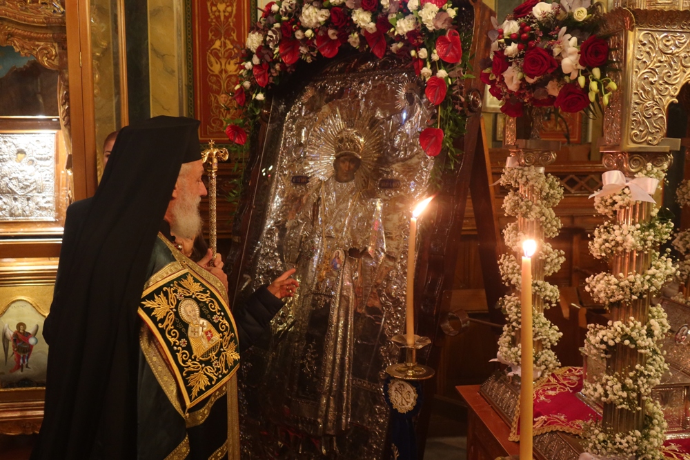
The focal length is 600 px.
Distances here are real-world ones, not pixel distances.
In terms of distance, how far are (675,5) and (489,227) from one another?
44.6 inches

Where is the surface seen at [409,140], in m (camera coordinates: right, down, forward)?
(0.27, -0.37, 2.50)

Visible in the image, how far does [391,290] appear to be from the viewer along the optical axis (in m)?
2.44

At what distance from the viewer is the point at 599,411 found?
2057mm

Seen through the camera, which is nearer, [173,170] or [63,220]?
[173,170]

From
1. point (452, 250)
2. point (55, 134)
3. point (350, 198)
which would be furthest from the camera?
point (55, 134)

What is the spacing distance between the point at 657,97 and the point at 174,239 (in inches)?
66.0

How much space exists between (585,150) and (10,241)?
4.11 metres

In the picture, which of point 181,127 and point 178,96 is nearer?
point 181,127

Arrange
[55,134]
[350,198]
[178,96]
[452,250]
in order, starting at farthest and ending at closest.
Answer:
[178,96], [55,134], [350,198], [452,250]

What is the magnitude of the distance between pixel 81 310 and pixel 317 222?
3.99 feet

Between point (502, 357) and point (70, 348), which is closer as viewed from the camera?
point (70, 348)

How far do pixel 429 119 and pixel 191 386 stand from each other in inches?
51.5

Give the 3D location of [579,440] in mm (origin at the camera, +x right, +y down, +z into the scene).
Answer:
(762, 685, 1953)

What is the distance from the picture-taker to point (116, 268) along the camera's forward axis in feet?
5.84

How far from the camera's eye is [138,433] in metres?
1.79

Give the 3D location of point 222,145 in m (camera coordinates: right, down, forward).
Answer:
(-0.88, -0.61, 4.29)

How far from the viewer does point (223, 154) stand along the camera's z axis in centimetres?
259

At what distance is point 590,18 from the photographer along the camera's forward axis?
1.76m

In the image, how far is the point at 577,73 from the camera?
1726mm

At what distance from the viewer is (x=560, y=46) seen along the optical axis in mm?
1752

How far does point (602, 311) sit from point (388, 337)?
237 cm

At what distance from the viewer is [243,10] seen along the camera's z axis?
4215 mm
